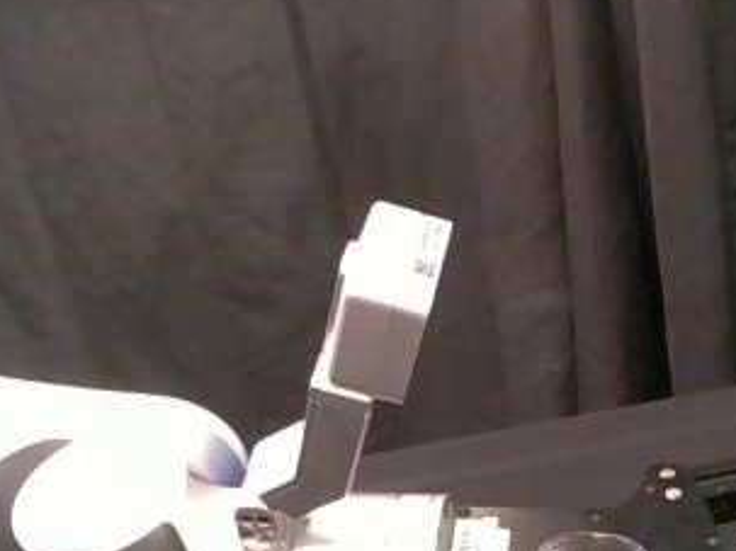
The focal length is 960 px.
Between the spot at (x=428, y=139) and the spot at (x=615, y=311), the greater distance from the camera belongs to the spot at (x=428, y=139).
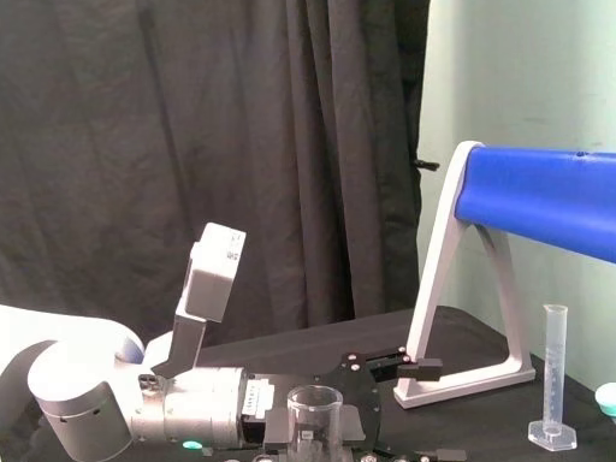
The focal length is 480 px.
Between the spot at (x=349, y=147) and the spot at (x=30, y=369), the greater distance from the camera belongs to the spot at (x=349, y=147).
